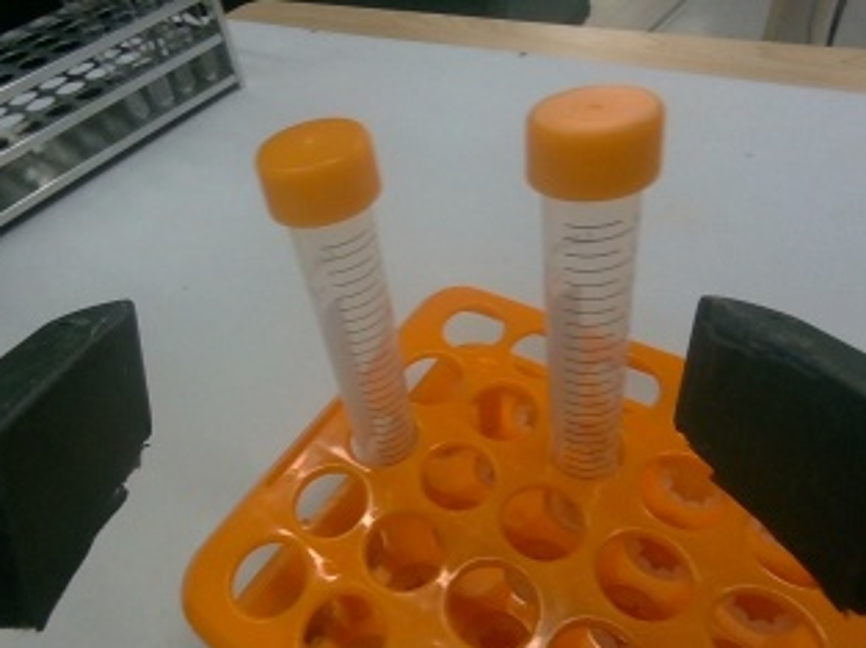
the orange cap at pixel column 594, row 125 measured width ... 0.020 metres
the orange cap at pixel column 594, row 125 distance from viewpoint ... 0.091 metres
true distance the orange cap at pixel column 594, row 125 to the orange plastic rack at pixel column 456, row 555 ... 0.092 metres
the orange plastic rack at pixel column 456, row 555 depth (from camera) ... 0.132 metres
